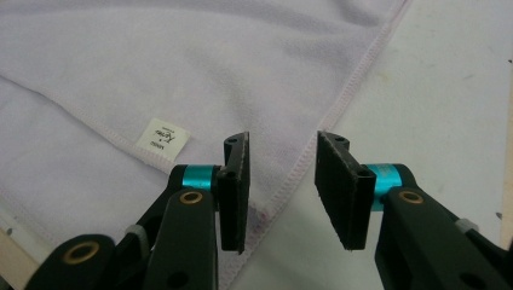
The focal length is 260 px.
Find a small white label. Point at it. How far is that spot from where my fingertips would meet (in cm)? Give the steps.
Where the fingertips would meet: at (276, 165), depth: about 11.2 cm
Small white label: at (162, 134), depth: about 15.7 cm
Ahead = object depth - fingertip depth = 15.7 - 11.2 = 4.5 cm
Right of the fingertips: about -6.5 cm
Down from the fingertips: about -1.5 cm
Total distance = sqrt(ahead^2 + right^2 + down^2) = sqrt(4.5^2 + (-6.5)^2 + (-1.5)^2) = 8.0 cm
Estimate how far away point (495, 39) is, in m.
0.195
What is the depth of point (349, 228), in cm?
7.5
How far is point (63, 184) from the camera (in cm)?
14.0
